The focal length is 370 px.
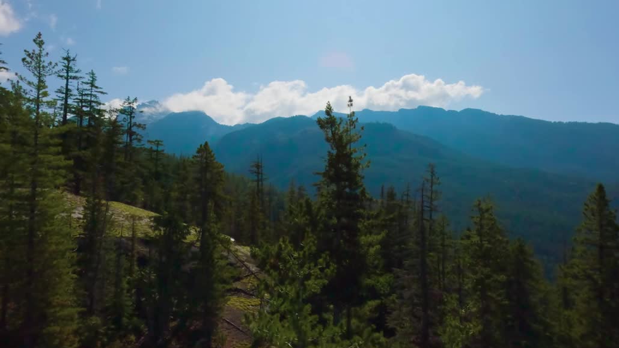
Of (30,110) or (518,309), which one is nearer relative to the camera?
(30,110)

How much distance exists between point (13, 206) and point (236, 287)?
19.2m

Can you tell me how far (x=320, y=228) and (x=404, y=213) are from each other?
29.0 metres

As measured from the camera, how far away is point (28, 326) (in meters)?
16.5

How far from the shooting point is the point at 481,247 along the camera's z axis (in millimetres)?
24107

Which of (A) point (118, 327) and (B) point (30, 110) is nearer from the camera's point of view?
(B) point (30, 110)

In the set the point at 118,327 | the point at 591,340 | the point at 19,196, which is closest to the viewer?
the point at 19,196

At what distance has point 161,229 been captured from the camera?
24437 mm

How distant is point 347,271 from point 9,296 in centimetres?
1462

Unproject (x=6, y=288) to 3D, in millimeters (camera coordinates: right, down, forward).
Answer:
(-13194, 5005, 16600)

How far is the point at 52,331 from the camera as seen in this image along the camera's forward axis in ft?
54.5

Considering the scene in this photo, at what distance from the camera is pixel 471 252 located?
25043 mm

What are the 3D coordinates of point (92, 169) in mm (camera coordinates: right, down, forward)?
(-19119, -418, 33334)

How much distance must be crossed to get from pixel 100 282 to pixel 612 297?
31.6 m

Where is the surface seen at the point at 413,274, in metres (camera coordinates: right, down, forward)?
(7.07, 6.83, 25.26)

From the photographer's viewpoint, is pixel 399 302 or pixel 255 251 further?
pixel 399 302

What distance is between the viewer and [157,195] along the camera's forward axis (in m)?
26.6

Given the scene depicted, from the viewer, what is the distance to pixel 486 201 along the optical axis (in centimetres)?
2507

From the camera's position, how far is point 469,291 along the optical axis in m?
23.4

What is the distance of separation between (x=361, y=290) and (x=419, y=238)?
10.3m

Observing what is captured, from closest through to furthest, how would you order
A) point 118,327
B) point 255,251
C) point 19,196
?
point 255,251 < point 19,196 < point 118,327

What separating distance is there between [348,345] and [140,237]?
2629cm

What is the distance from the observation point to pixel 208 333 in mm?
24229
